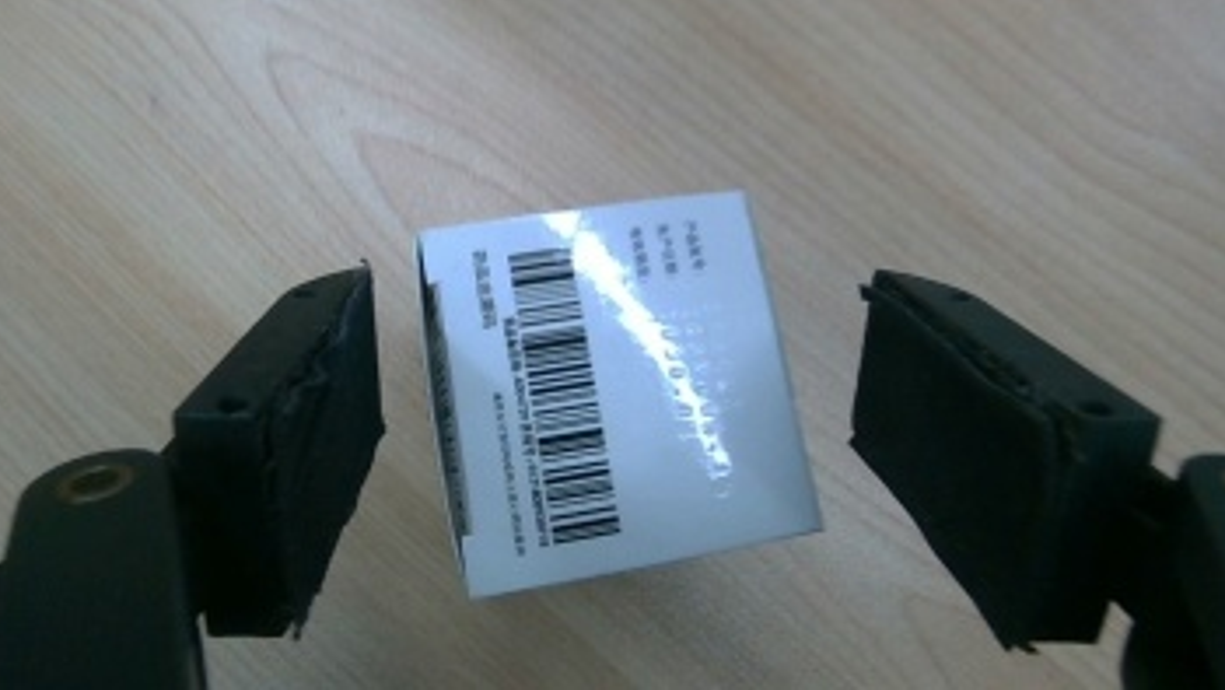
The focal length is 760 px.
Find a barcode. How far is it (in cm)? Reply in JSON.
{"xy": [544, 288], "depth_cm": 10.8}
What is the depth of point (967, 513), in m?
0.079
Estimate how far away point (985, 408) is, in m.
0.075
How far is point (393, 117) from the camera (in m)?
0.166
